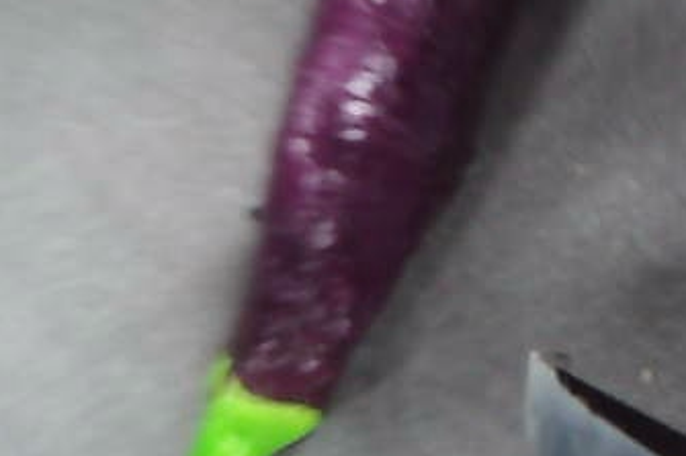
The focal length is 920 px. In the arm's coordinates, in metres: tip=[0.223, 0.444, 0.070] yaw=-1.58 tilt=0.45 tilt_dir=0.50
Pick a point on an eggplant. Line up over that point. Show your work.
Eggplant: pixel (414, 31)
Going straight down, the gripper lands at: (264, 355)
Gap right in the image ≈ 0.026 m
Gap up in the image ≈ 0.056 m
Image right, in the arm's axes = (cos(yaw), sin(yaw)) = (cos(-1.58), sin(-1.58)) = (-0.009, -1.000)
Image up, in the arm's axes = (-sin(yaw), cos(yaw)) = (1.000, -0.009)
Move = gap right * image right + gap up * image up = 0.026 * (-0.009, -1.000) + 0.056 * (1.000, -0.009) = (0.056, -0.027) m
Target = tip + move = (0.223, 0.444) + (0.056, -0.027) = (0.279, 0.417) m
Distance to move = sqrt(0.056^2 + (-0.027)^2) = 0.062 m
Lined up before the move (within 0.02 m)? 0.062 >= 0.02, so no
